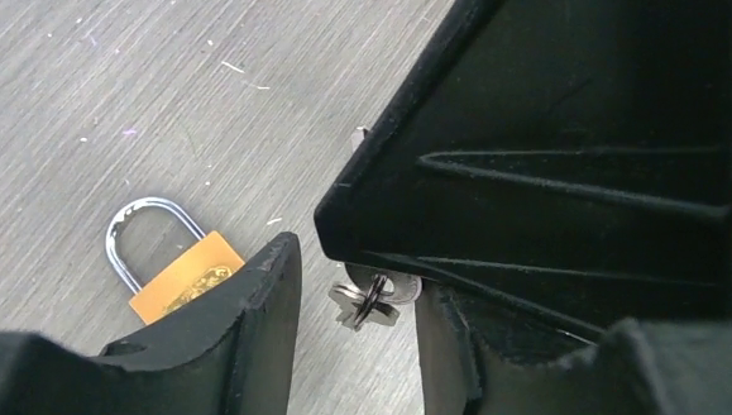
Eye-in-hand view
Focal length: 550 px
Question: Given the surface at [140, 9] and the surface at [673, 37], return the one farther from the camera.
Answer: the surface at [140, 9]

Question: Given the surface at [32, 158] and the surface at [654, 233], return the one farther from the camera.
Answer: the surface at [32, 158]

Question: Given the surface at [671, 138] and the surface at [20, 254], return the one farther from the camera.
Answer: the surface at [20, 254]

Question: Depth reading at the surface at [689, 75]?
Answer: 62mm

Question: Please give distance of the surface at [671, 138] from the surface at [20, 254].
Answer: 367mm

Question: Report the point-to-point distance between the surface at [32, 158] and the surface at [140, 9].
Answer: 126mm

